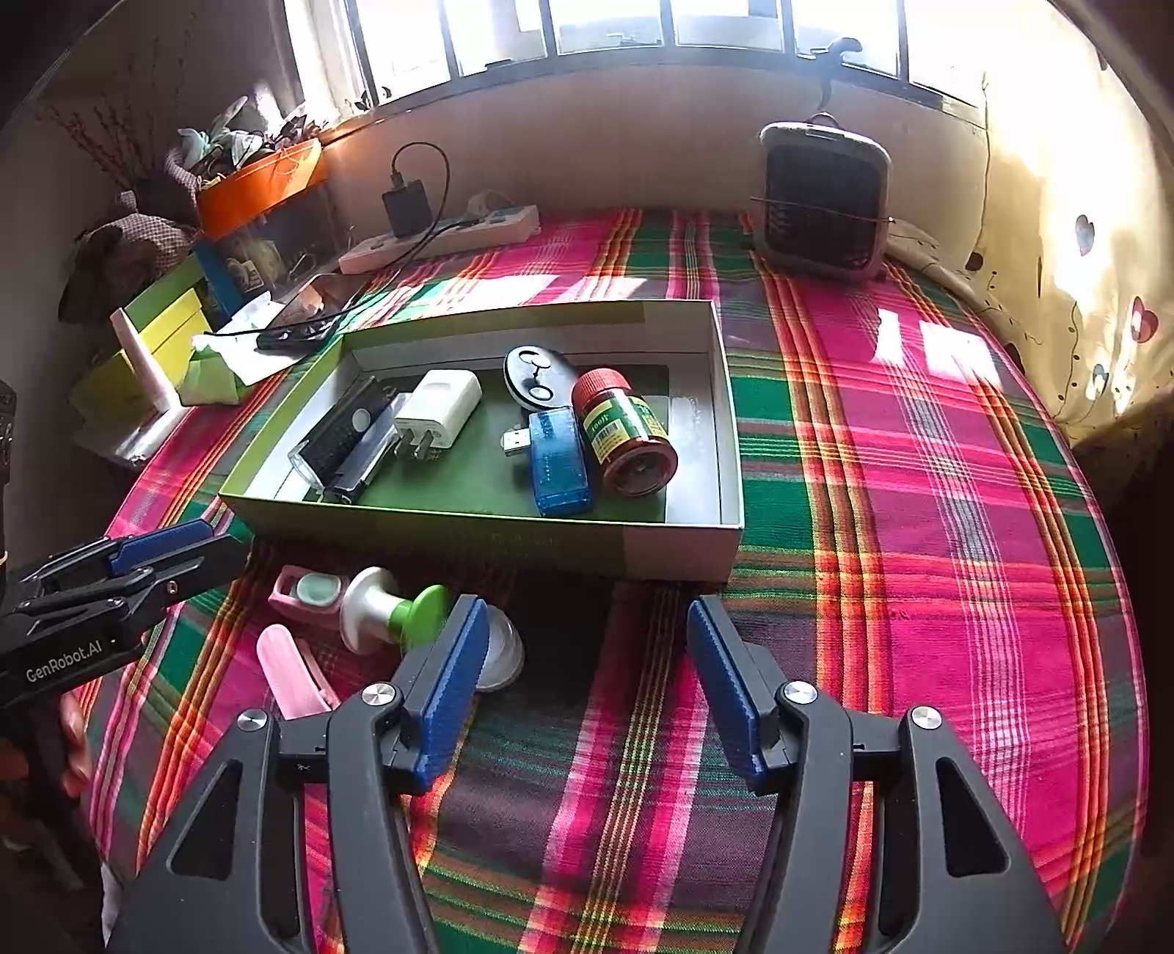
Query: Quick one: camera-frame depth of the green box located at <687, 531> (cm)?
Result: Close to 13.6 cm.
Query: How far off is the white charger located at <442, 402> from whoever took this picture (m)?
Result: The depth is 0.216 m.
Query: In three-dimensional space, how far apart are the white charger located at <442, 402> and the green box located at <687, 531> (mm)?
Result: They're about 142 mm apart.
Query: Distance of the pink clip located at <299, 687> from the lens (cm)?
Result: Looks like 12.6 cm.
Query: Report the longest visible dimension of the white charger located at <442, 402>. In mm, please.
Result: It's about 56 mm long.
